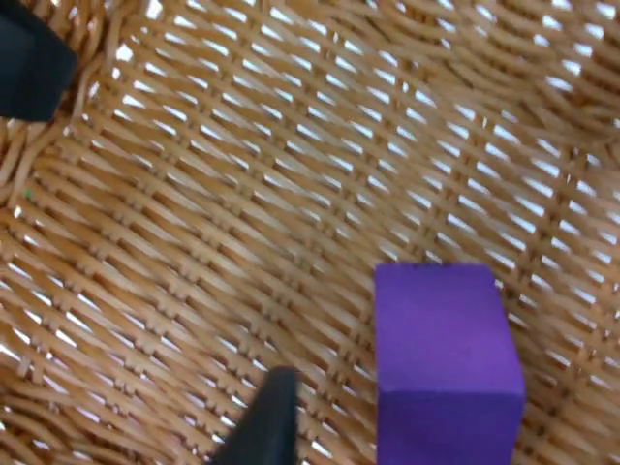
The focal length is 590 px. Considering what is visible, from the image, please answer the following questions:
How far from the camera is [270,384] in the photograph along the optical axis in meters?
0.106

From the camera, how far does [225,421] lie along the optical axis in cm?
17.5

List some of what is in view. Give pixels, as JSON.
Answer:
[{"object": "block", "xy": [446, 359]}, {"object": "woven floor", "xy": [224, 194]}]

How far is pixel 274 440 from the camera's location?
0.085 metres

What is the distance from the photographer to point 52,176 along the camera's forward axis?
0.184 metres

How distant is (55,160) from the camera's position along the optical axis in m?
0.184
